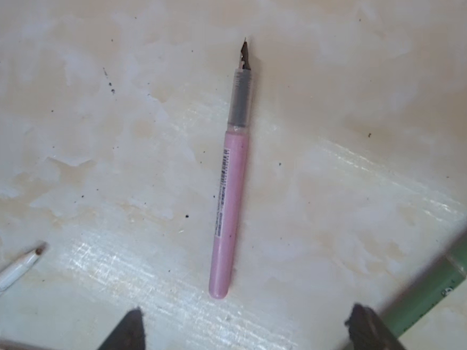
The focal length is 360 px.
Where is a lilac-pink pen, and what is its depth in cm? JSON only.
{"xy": [237, 135], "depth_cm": 17.8}
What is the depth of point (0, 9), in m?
0.203
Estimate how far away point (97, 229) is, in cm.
19.9
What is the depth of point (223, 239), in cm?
18.1
